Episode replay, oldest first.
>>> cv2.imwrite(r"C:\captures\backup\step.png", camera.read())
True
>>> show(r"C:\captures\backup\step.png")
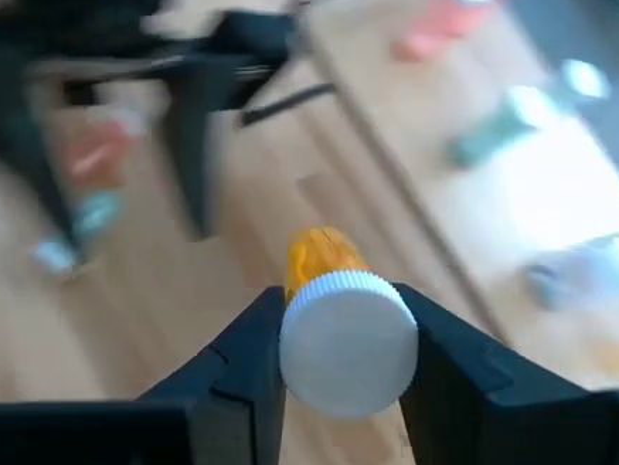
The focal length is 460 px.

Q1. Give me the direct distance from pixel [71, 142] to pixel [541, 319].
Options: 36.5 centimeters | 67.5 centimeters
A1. 36.5 centimeters

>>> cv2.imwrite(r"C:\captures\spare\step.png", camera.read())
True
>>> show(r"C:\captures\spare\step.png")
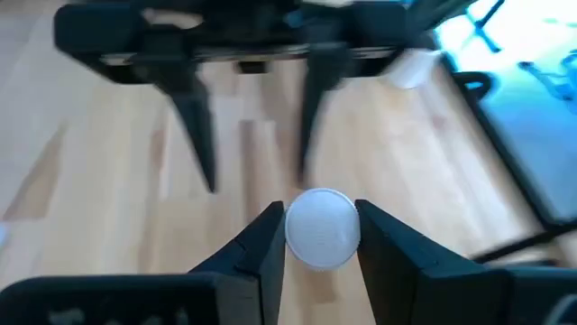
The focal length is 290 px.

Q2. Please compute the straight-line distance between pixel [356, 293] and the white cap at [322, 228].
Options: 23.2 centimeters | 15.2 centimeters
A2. 23.2 centimeters

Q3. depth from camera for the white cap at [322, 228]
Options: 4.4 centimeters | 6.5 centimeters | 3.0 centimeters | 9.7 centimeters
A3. 9.7 centimeters

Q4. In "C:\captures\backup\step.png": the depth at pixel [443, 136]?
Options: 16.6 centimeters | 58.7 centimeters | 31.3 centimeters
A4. 31.3 centimeters

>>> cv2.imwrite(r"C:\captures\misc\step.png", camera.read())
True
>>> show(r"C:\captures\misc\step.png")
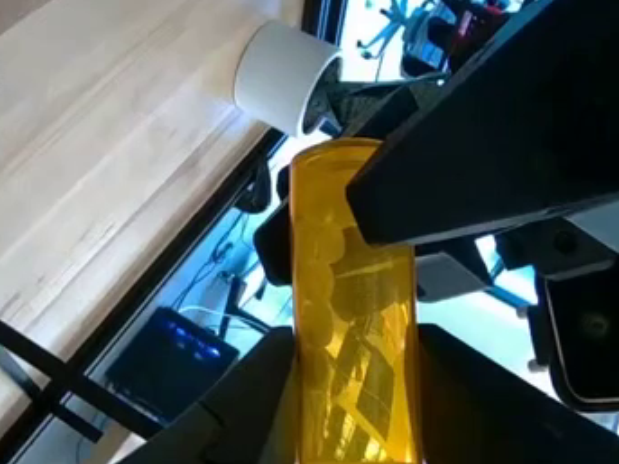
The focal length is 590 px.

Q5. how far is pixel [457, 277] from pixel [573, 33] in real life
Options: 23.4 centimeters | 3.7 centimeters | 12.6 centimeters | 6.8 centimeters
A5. 6.8 centimeters

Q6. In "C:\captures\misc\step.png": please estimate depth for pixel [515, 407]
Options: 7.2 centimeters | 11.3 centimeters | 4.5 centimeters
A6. 7.2 centimeters

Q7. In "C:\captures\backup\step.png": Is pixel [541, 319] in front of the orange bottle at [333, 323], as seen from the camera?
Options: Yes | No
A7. No

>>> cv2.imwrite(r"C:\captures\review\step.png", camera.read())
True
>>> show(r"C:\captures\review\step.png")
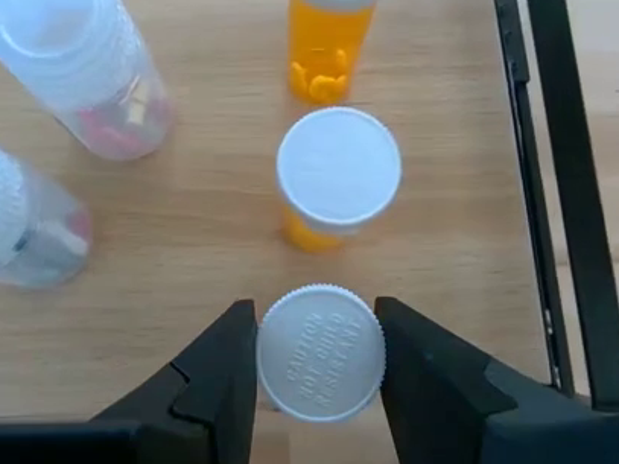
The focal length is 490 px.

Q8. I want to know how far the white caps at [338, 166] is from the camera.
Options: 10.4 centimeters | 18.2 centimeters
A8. 10.4 centimeters

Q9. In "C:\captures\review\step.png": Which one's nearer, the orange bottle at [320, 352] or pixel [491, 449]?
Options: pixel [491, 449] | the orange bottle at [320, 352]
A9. pixel [491, 449]

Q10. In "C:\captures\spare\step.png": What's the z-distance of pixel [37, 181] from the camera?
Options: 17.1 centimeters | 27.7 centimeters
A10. 27.7 centimeters

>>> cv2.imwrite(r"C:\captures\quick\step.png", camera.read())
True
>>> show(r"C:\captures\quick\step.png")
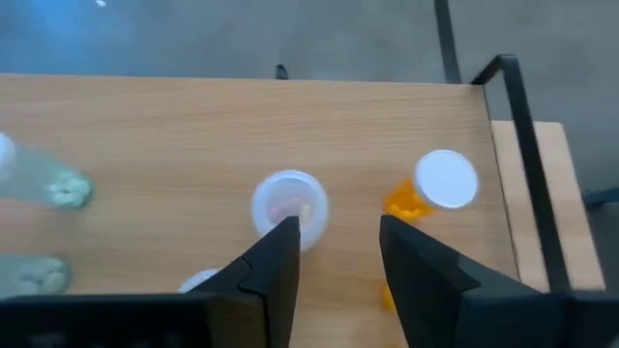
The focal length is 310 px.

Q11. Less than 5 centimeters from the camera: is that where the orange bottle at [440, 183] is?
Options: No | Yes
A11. No

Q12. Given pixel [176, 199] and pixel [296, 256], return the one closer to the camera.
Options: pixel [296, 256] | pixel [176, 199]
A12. pixel [296, 256]

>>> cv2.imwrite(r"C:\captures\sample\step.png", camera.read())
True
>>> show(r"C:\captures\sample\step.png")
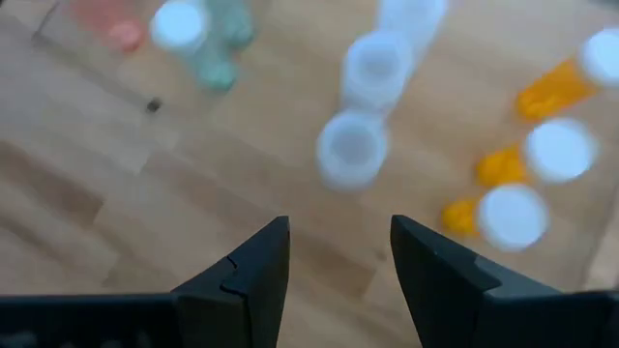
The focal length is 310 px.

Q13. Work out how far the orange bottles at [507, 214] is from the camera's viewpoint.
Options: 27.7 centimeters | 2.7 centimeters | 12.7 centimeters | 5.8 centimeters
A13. 12.7 centimeters

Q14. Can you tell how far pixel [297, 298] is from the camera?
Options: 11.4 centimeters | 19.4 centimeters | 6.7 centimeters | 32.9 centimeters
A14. 32.9 centimeters

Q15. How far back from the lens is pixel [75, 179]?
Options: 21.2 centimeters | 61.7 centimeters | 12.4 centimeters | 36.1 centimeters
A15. 36.1 centimeters

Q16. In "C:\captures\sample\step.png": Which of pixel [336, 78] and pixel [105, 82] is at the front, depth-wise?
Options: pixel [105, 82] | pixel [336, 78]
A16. pixel [336, 78]

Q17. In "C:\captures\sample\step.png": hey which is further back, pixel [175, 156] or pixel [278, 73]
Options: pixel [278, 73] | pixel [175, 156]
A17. pixel [175, 156]

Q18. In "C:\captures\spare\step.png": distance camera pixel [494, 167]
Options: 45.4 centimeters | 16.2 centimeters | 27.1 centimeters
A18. 45.4 centimeters

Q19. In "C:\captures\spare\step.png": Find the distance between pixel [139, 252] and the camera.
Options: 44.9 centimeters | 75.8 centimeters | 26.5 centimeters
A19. 26.5 centimeters

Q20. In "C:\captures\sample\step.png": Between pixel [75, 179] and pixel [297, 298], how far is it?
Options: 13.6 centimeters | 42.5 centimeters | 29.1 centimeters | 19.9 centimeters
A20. 29.1 centimeters

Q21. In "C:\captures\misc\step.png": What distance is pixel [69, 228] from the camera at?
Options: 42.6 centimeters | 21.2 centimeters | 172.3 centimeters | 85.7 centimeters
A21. 42.6 centimeters

